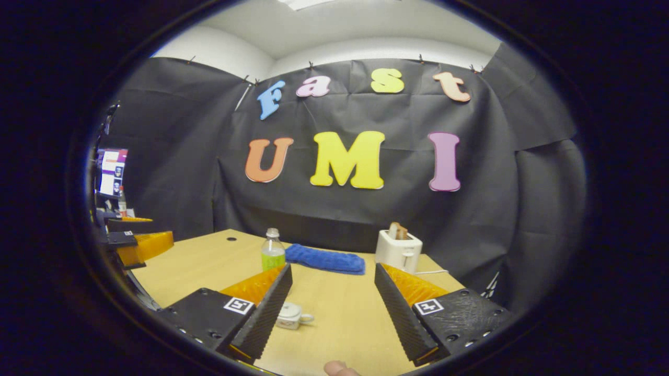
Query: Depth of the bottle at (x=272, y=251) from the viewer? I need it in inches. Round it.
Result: ~14 in
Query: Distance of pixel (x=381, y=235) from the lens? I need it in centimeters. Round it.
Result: ~64 cm
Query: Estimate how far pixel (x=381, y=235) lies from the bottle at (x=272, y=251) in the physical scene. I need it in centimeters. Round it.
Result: ~44 cm
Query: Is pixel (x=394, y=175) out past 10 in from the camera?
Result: yes
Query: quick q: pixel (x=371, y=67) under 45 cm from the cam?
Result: no
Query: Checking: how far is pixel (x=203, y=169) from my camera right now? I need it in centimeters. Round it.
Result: ~91 cm
